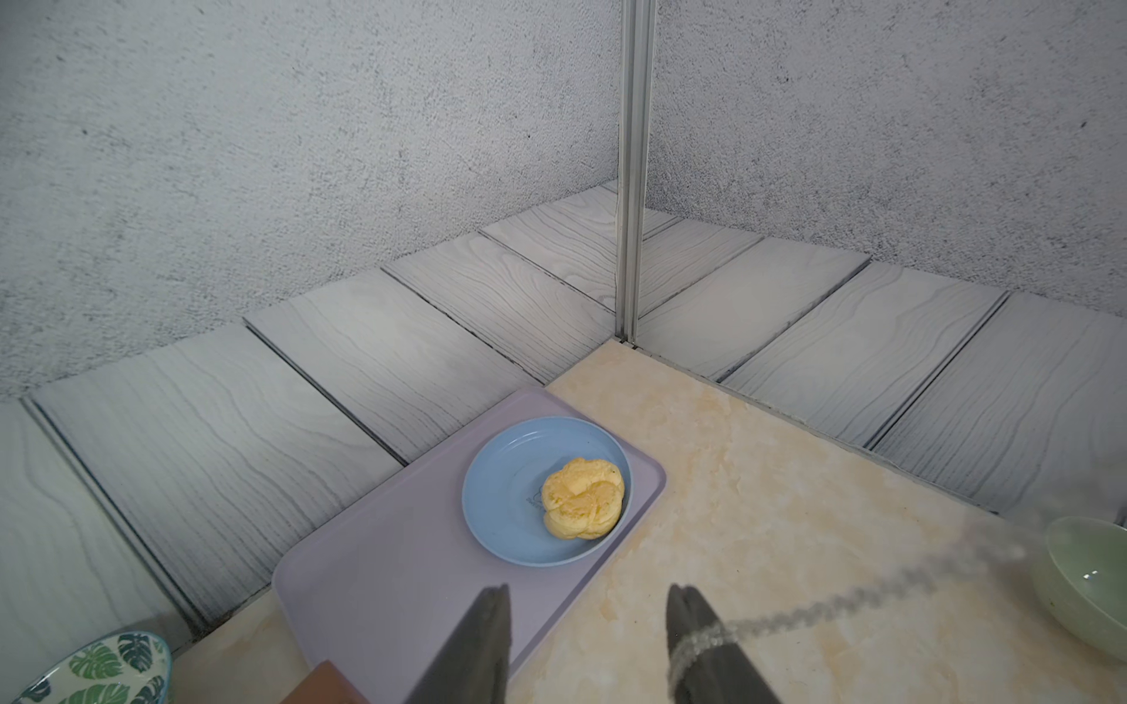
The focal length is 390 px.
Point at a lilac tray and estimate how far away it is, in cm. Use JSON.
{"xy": [365, 579], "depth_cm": 39.6}
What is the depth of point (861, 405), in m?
0.549
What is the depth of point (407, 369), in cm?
55.2
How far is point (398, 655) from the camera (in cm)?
34.9
